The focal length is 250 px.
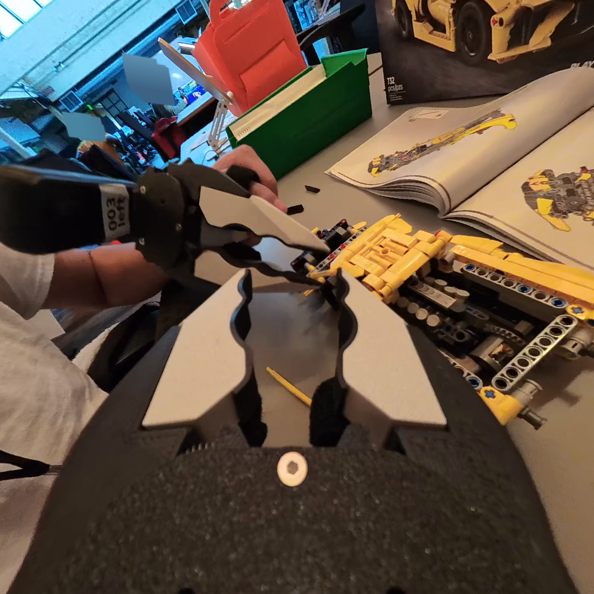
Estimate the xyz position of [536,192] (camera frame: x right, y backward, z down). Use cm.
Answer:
(20.3, -21.1, -8.8)

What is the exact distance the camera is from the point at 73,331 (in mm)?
2436

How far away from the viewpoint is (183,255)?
0.201 meters

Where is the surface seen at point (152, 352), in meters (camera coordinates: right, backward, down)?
(-0.047, -0.081, 0.018)

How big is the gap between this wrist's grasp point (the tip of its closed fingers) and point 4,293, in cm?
35.7

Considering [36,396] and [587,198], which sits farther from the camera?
[36,396]

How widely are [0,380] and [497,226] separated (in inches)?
17.78

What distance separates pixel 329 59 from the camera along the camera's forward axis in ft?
1.820

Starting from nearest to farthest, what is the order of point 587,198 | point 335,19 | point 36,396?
point 587,198 → point 36,396 → point 335,19

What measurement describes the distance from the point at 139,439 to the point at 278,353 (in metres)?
0.200

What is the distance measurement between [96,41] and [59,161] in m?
6.086

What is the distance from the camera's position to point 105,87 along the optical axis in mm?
4996

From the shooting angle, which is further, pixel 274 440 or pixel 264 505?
pixel 274 440

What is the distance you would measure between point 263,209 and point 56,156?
1471mm

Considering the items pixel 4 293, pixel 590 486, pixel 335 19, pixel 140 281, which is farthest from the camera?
pixel 335 19

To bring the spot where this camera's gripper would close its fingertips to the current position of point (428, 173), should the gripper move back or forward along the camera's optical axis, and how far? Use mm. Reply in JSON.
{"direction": "forward", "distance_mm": 102}

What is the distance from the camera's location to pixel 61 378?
10.78 inches

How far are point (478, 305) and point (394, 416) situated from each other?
0.156 meters

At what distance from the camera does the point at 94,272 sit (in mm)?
368

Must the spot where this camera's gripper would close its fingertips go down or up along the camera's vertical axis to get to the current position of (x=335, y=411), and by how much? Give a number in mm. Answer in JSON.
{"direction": "down", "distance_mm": 102}

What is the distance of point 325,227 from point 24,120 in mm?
7673

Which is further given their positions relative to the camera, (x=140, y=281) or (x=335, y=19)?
(x=335, y=19)

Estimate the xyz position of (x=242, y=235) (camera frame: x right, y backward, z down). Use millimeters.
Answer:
(-46, -210, -52)

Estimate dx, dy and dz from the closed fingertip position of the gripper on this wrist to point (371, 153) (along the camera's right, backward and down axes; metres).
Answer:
(0.124, -0.259, -0.221)

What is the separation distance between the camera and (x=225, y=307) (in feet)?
0.331

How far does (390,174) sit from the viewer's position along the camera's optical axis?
0.335 metres

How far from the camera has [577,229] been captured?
0.188 meters
